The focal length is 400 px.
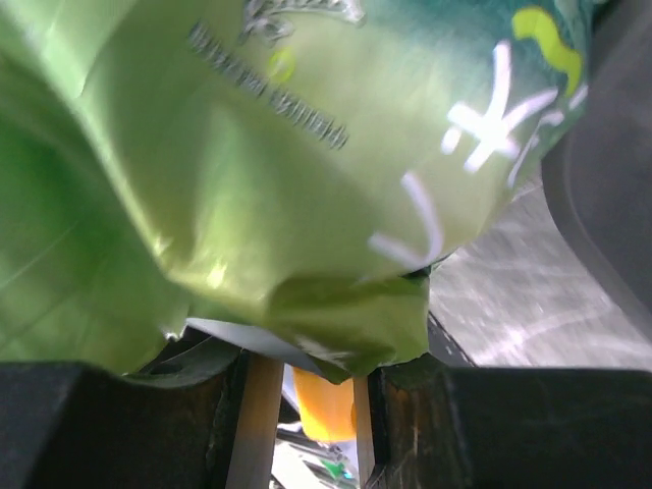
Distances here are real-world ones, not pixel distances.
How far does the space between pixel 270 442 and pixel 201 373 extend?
48mm

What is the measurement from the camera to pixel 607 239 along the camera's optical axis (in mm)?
133

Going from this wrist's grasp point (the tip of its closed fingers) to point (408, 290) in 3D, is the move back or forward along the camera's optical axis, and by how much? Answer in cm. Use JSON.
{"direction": "back", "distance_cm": 5.2}

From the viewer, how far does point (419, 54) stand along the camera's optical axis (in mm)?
78

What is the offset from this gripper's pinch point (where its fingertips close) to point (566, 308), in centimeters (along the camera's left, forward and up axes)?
(-14.1, 8.1, -2.0)

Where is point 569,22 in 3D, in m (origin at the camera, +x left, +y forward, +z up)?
(-0.048, 0.080, 0.044)

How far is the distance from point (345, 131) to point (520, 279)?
0.198 meters

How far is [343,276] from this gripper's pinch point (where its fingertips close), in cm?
6.4

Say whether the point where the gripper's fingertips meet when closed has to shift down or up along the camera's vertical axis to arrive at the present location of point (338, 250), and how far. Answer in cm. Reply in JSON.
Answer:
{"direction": "up", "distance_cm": 1.7}

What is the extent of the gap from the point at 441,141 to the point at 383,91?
16 mm

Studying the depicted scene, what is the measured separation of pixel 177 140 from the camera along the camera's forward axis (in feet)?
0.269

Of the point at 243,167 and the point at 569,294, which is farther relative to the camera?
the point at 569,294

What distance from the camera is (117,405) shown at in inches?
1.54

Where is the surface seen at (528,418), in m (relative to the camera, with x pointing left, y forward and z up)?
(-0.015, 0.031, -0.014)

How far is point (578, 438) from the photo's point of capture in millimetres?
30

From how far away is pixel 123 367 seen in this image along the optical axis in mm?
95

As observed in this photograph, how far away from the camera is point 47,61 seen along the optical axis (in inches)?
2.90

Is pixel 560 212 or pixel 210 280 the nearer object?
pixel 210 280

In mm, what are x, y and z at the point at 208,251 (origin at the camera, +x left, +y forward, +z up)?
(26, 83, -2)

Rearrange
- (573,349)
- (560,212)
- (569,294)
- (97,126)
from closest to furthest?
1. (97,126)
2. (560,212)
3. (569,294)
4. (573,349)

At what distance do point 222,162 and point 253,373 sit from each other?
0.044 m

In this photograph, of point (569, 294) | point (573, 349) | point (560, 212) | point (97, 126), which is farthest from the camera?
point (573, 349)

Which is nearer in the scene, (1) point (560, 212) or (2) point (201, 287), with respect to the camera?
(2) point (201, 287)

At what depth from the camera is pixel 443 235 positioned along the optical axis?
9.0 centimetres

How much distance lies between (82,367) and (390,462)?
47 millimetres

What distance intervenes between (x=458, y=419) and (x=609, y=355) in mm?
253

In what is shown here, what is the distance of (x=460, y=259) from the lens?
26.6cm
